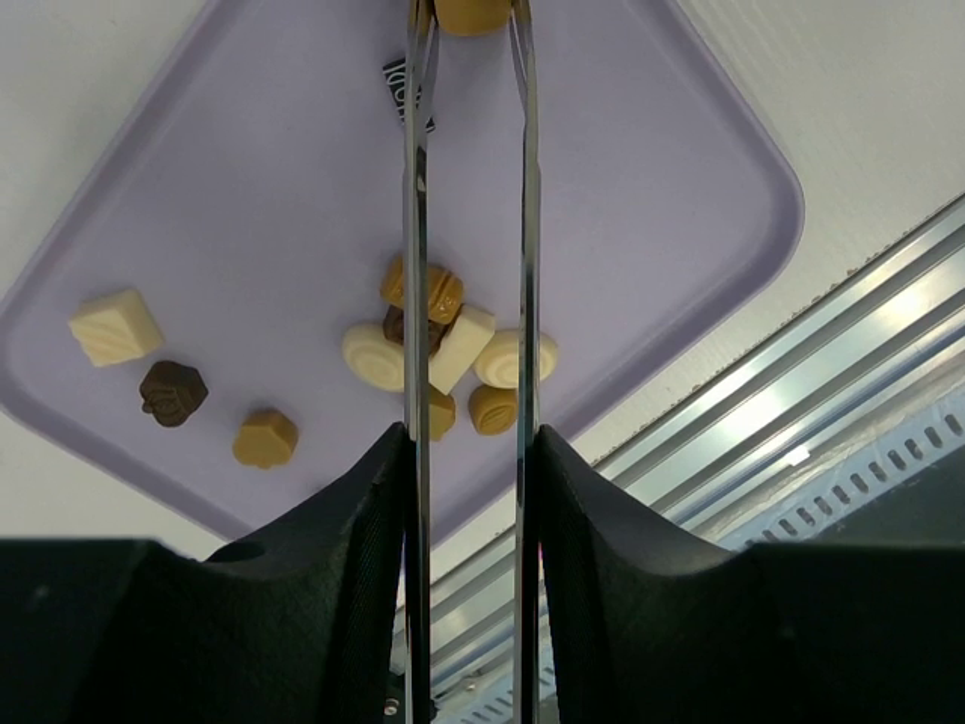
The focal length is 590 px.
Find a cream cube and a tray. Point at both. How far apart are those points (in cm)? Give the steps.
Cream cube: pixel (116, 326), depth ≈ 23.7 cm
Tray: pixel (649, 181), depth ≈ 23.5 cm
Gap in the image plane ≈ 22.2 cm
Depth gap = 23.7 - 23.5 = 0.2 cm
Total distance = sqrt(gap in the image plane^2 + depth gap^2) = sqrt(22.2^2 + 0.2^2) = 22.2 cm
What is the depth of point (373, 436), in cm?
28.7
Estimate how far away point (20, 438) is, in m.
0.28
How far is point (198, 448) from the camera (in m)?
0.28
